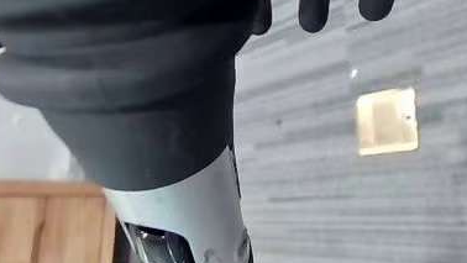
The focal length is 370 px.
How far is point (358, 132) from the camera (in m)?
0.756
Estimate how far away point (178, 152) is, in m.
0.078
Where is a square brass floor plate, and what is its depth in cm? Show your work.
Location: (386, 111)
Endpoints: (384, 91), (389, 152)
Span in the image = √((389 - 384)² + (152 - 91)²) = 61 px
Real span ≈ 12.1 cm
Distance from the camera = focal length × real span / span in the image = 370 × 12.1 / 61 = 73.4 cm
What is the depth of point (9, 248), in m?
0.955
